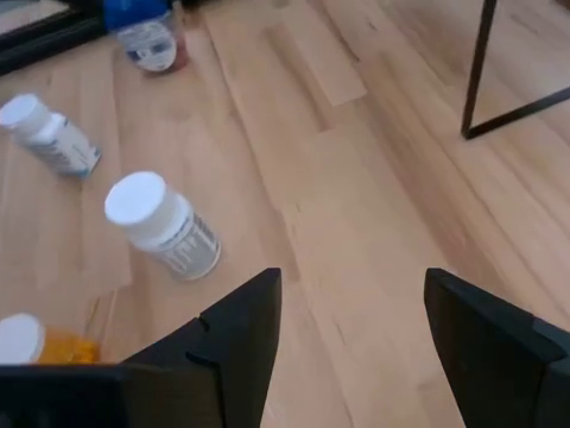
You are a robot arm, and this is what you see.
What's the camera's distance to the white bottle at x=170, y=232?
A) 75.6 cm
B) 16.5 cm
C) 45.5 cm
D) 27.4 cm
D

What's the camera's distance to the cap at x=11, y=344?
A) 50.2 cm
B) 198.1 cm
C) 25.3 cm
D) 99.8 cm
C

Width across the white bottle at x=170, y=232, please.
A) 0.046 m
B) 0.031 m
A

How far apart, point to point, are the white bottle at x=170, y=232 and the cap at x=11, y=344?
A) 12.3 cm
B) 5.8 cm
A

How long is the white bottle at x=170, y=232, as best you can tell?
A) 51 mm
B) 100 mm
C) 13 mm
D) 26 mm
B

